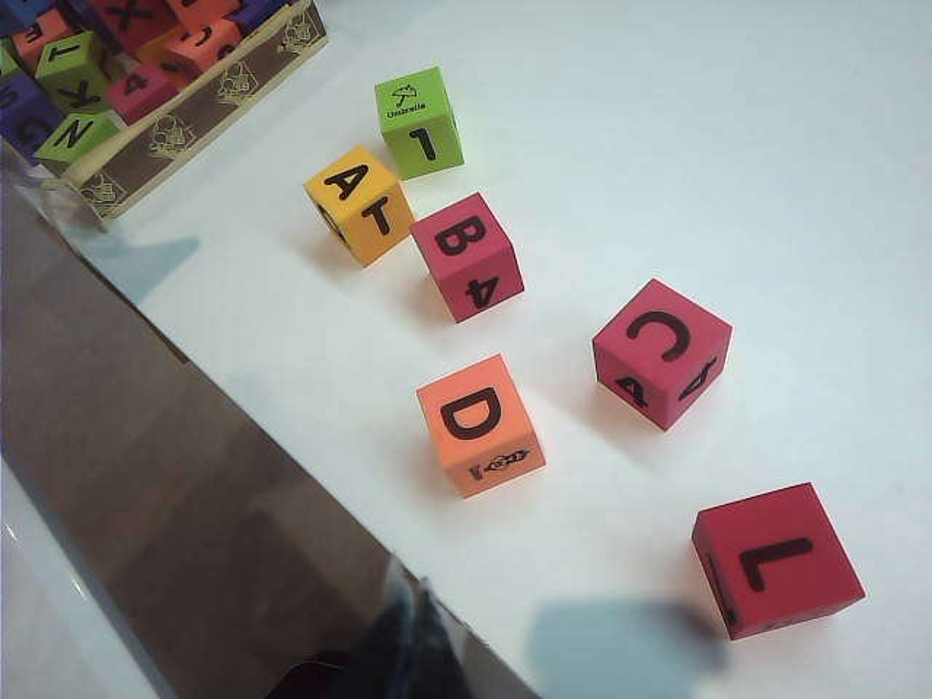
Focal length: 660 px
<question>To drag the orange block at [476, 418] across to the lime-green block at [79, 134], does it go up or down in the image?</question>
<answer>up</answer>
<question>Based on the image, is the lime-green cube at [415, 112] more than 7.6 centimeters across? Yes or no?</question>
<answer>no</answer>
<question>In the image, should the yellow cube at [357, 195] move up or down to reach the orange block at [476, 418]?</question>
<answer>down</answer>
<question>To get to the lime-green block at [79, 134], must the yellow cube at [357, 195] move right or left in the picture?</question>
<answer>left</answer>
<question>Keeping the lime-green block at [79, 134] where it is, which way must the lime-green cube at [415, 112] be moved to reach it, right or left?</question>
<answer>left</answer>
<question>Where is the lime-green cube at [415, 112] vertically in the frame compared to the orange block at [476, 418], up or down?</question>
<answer>up</answer>
<question>Would a 7.4 centimeters gap between the fingers be too small for the orange block at [476, 418]? Yes or no?</question>
<answer>no</answer>
